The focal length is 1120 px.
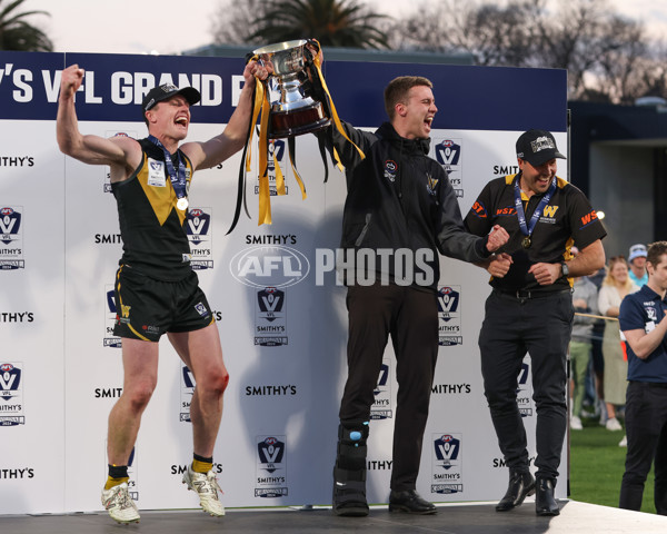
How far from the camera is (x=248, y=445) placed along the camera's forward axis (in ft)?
20.4

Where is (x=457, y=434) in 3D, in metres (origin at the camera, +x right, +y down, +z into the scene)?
(0.72, 0.97, 6.46)

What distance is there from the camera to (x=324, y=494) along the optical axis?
6301 millimetres

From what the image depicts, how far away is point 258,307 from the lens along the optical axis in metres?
6.23

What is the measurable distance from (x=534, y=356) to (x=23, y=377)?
2714 mm

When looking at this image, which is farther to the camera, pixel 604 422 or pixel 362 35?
pixel 362 35

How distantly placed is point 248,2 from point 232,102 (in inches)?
1533

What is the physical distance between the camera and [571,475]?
33.0 ft

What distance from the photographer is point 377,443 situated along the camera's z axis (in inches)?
251

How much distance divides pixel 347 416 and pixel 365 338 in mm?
418

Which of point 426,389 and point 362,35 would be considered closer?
point 426,389

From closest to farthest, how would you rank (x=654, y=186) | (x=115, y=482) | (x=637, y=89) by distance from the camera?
(x=115, y=482)
(x=654, y=186)
(x=637, y=89)

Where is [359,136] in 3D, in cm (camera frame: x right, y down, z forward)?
(14, -69, 592)

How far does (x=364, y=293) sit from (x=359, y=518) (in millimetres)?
1178

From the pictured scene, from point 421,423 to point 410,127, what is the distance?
1.58 metres

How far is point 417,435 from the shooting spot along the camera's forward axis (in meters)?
5.95

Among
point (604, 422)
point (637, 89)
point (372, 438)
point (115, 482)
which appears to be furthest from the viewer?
point (637, 89)

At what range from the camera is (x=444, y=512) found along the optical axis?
20.0 ft

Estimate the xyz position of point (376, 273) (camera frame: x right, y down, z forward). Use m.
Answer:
(0.23, 0.03, 5.90)

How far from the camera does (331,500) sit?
6.29 meters

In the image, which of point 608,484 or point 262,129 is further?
point 608,484

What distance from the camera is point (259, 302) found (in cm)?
624

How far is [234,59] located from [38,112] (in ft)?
3.64
